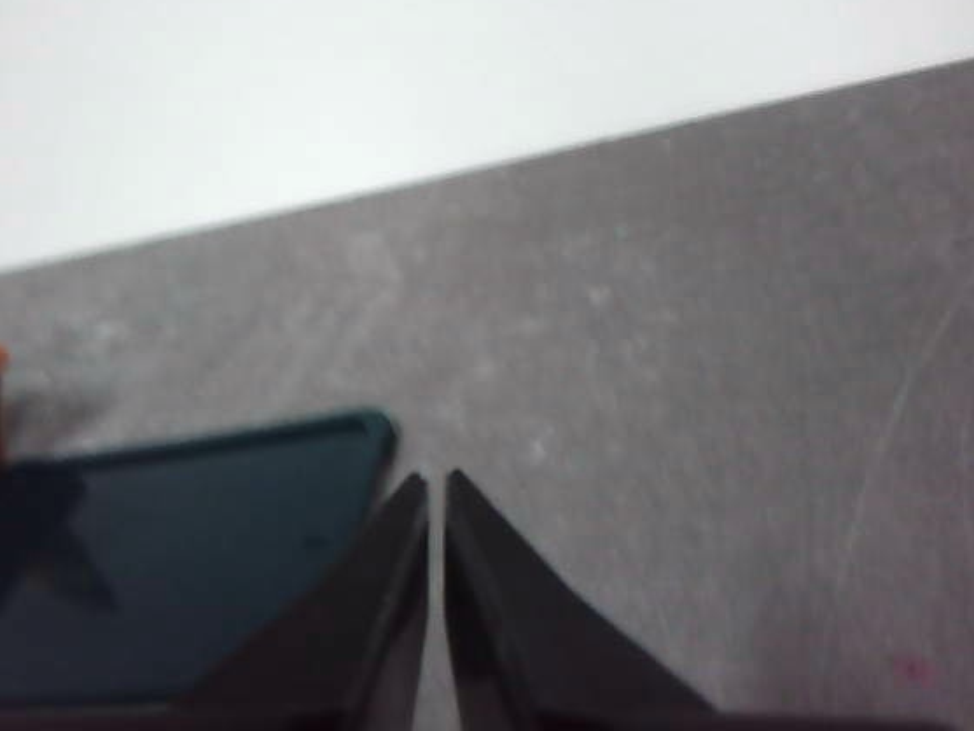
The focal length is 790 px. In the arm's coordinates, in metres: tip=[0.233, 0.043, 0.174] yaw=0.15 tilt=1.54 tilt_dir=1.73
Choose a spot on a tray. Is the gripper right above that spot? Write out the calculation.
Tray: at (156, 556)
Spot straight below the gripper: below the image
Offset right in the image ≈ -0.180 m
Offset up in the image ≈ 0.194 m
Image right, in the arm's axes = (cos(yaw), sin(yaw)) = (cos(0.15), sin(0.15)) = (0.989, 0.149)
Image up, in the arm's axes = (-sin(yaw), cos(yaw)) = (-0.149, 0.989)
Move = offset right × image right + offset up × image up = -0.180 × (0.989, 0.149) + 0.194 × (-0.149, 0.989) = (-0.207, 0.165) m
Goal = tip + move = (0.233, 0.043) + (-0.207, 0.165) = (0.026, 0.208) m
Distance to move = √((-0.207)² + 0.165²) = 0.265 m
Lined up (within 0.02 m)? 0.265 ≥ 0.02, so no
